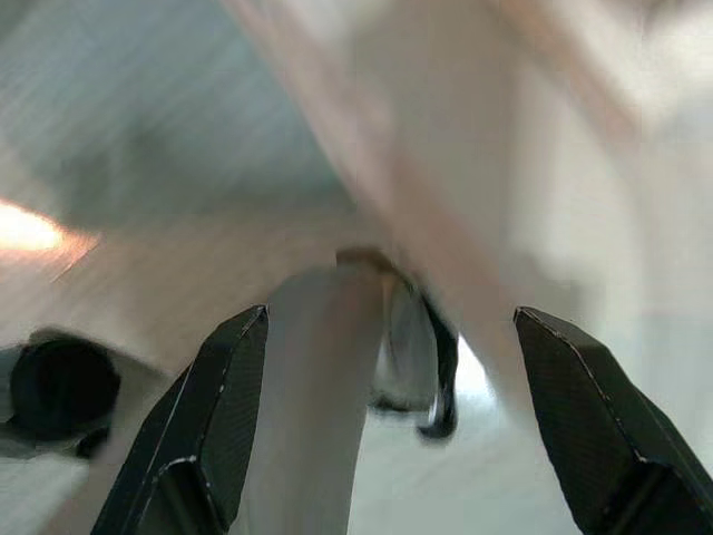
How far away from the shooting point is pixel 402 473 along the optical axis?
58.1 centimetres

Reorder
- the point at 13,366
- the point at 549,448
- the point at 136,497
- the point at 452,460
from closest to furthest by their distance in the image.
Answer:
1. the point at 136,497
2. the point at 549,448
3. the point at 13,366
4. the point at 452,460

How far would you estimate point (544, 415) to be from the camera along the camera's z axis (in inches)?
3.77

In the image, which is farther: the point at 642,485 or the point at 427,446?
the point at 427,446

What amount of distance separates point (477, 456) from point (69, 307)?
61.0cm

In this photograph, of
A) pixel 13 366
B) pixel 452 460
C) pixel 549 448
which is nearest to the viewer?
pixel 549 448

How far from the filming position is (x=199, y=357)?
85 mm

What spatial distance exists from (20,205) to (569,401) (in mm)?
831

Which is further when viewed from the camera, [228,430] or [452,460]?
[452,460]

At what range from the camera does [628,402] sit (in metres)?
0.07

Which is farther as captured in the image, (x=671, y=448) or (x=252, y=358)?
(x=252, y=358)

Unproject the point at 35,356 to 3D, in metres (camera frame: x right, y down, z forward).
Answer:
(-0.252, 0.075, 0.350)

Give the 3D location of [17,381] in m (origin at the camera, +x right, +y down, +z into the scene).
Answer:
(-0.260, 0.093, 0.342)

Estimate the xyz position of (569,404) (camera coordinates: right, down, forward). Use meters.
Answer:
(0.040, 0.027, 0.084)

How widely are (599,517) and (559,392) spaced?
0.070 ft

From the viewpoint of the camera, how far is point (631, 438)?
0.224ft

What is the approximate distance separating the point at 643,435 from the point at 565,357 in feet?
0.07

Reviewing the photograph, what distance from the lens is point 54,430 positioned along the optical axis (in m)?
0.35

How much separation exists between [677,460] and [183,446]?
0.07 meters

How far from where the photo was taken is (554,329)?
9.4 centimetres

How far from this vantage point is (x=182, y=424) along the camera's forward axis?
2.84 inches

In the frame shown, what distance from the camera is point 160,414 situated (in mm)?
74
